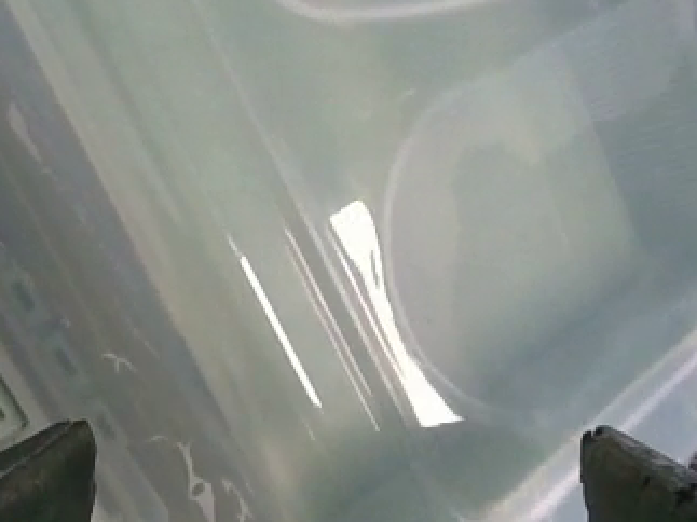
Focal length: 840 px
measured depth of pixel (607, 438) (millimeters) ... 136
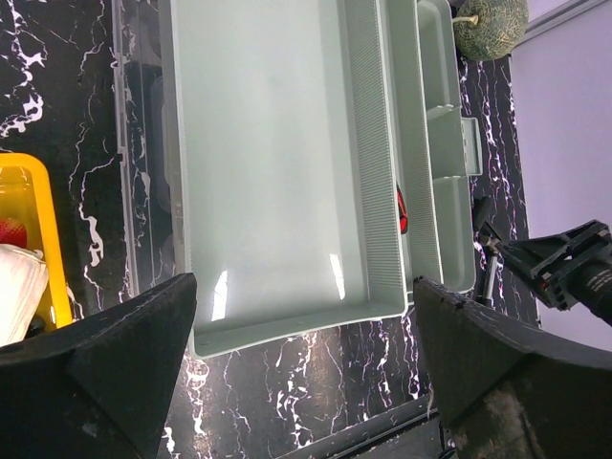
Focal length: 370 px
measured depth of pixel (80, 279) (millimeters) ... 384
